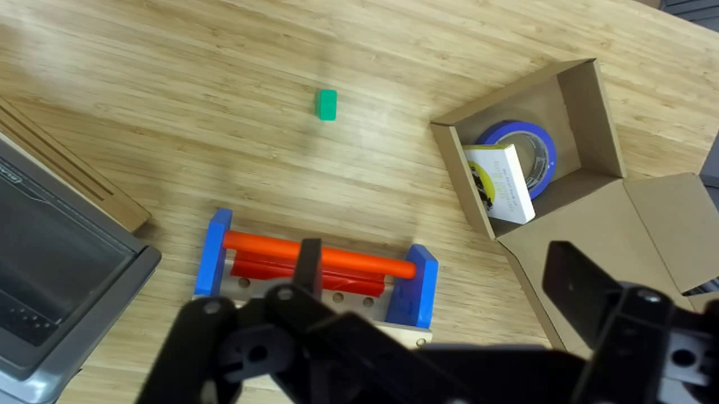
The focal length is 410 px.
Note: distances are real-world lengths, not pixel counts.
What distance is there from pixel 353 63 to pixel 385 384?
44.7cm

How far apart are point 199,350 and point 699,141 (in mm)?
707

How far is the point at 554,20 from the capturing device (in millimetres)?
498

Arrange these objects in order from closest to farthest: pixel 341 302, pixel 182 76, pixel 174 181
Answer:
pixel 182 76 → pixel 174 181 → pixel 341 302

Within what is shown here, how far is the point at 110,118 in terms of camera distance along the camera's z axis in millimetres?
457

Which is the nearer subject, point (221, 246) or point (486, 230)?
point (221, 246)

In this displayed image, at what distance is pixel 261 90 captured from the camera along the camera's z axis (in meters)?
0.471

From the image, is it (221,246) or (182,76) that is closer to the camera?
(221,246)

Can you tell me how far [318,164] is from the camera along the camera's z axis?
50.3 cm

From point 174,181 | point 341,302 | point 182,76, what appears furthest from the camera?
point 341,302

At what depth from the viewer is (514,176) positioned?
1.387ft

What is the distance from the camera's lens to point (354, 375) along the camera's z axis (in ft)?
0.271

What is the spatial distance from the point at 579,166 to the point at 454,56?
223mm

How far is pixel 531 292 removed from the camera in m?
0.465

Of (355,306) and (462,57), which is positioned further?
(355,306)

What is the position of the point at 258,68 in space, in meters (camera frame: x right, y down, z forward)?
(-0.113, -0.153, 0.464)

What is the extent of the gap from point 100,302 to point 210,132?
0.727 ft

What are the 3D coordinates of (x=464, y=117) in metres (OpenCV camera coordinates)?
(0.113, -0.093, 0.443)

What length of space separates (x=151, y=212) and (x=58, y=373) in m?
0.245

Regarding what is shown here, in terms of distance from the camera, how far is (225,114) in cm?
47.3

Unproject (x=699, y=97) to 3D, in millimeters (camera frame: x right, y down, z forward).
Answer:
(455, -143, 553)

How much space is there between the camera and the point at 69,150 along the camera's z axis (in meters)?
0.459

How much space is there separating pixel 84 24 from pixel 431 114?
1.276 feet
